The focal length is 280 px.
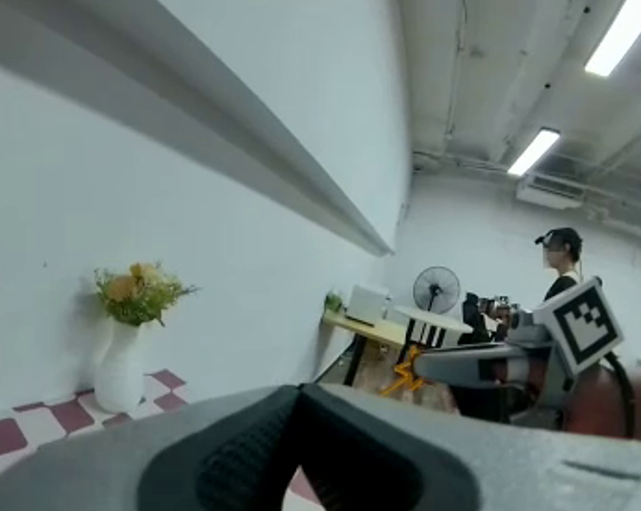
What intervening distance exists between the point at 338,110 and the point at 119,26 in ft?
2.661

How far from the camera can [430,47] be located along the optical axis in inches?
82.51

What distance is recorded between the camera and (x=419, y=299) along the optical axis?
15.016 ft

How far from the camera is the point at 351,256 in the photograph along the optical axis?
246.8 cm

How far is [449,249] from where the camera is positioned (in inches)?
188.40

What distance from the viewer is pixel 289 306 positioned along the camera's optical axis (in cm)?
143.3

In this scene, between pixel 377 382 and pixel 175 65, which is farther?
pixel 377 382

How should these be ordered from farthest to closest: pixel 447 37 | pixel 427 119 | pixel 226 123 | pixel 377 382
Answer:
pixel 427 119 > pixel 377 382 > pixel 447 37 > pixel 226 123

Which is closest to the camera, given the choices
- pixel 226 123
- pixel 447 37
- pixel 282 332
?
pixel 226 123

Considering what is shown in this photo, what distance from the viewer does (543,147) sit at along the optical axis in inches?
99.86

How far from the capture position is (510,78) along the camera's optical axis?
2325 mm

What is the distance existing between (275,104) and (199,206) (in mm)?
324

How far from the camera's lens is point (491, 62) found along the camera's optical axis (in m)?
2.204

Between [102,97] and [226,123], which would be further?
[226,123]

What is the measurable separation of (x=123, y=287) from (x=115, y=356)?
0.145 metres

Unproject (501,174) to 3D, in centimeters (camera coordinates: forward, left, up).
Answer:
(436.9, -315.6, 139.3)

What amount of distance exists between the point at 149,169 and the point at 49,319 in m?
0.362

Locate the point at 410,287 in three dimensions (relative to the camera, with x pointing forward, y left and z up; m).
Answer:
(4.899, -1.608, -0.578)

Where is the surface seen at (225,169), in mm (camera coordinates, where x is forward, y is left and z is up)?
(747, 269, 246)

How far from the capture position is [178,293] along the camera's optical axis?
1.741 ft

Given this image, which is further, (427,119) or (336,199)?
(427,119)

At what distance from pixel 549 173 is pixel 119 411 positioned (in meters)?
5.404

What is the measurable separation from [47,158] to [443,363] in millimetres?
618
